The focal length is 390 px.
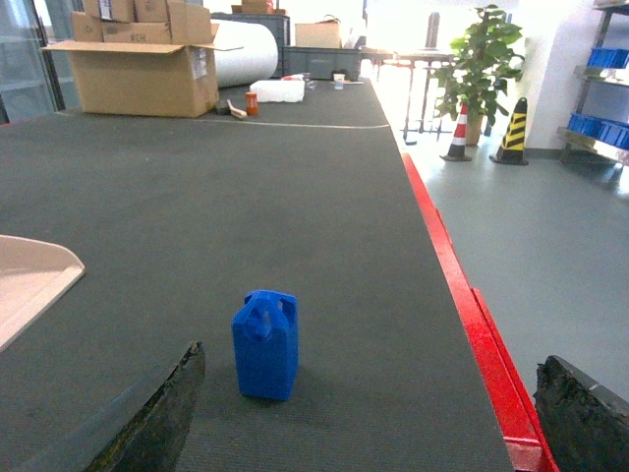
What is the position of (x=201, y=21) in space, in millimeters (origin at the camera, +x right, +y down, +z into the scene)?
(-446, -827, 1443)

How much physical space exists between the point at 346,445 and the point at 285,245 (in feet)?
1.14

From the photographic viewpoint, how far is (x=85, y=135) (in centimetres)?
117.8

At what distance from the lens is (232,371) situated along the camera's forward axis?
0.37 metres

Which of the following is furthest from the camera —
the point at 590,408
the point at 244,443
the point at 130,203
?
the point at 130,203

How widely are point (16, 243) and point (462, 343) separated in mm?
553

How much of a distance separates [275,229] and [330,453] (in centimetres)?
41.2

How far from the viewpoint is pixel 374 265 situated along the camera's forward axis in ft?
1.82

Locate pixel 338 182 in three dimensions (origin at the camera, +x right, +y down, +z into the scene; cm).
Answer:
(3.6, -13.8, 87.6)

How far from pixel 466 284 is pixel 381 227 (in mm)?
193

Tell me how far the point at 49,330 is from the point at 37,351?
3.2 centimetres

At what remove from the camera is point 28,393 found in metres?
0.34

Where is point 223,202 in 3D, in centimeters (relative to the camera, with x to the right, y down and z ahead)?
(-19.1, -8.1, 75.9)

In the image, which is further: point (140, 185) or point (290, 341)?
point (140, 185)

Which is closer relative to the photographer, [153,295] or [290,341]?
[290,341]

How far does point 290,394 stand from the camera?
0.34 meters

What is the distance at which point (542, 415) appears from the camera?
10.5cm

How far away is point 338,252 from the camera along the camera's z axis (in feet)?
1.93

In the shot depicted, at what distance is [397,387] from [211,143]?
97.4cm

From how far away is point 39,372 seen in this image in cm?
36.2

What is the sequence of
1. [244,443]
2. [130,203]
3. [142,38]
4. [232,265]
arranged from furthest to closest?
[142,38] > [130,203] > [232,265] > [244,443]

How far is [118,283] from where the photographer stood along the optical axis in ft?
1.63

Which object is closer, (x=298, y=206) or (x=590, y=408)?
(x=590, y=408)
